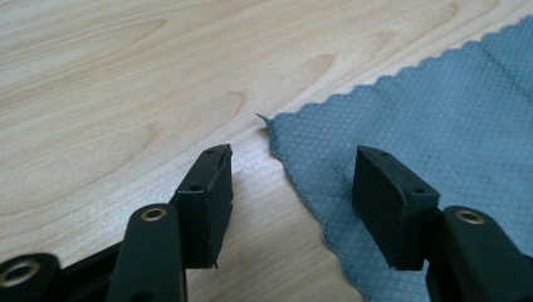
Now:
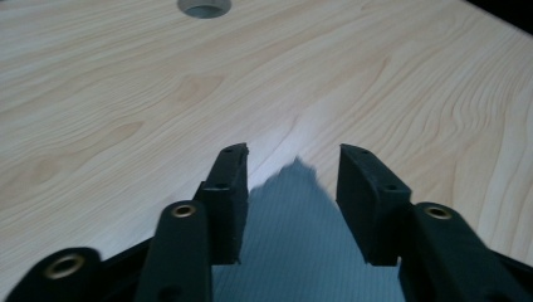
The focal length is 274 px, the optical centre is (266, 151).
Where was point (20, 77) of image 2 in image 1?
out of view
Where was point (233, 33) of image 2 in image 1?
out of view
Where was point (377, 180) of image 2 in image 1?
on the gripper
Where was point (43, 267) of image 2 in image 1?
on the gripper
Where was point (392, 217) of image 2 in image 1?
on the gripper
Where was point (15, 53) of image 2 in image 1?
out of view
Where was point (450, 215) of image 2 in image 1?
on the gripper
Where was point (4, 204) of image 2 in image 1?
out of view
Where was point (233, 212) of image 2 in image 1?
on the gripper
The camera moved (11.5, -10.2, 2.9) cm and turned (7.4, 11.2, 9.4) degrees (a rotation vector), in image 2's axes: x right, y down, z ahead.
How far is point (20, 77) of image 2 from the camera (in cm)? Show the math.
Match in image 1: out of view, so can't triangulate
Depth ≈ 18.7 cm
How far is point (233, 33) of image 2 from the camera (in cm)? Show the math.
Match in image 1: out of view, so can't triangulate
Depth ≈ 23.7 cm
